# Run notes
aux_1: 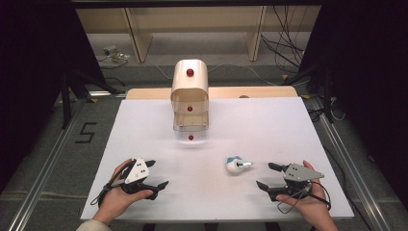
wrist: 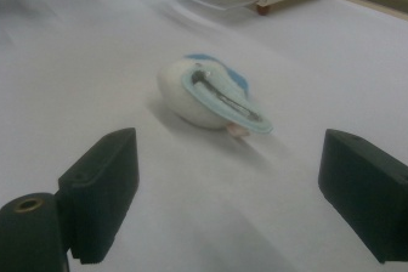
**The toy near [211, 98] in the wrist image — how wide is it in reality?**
About 43mm

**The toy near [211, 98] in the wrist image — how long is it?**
About 66mm

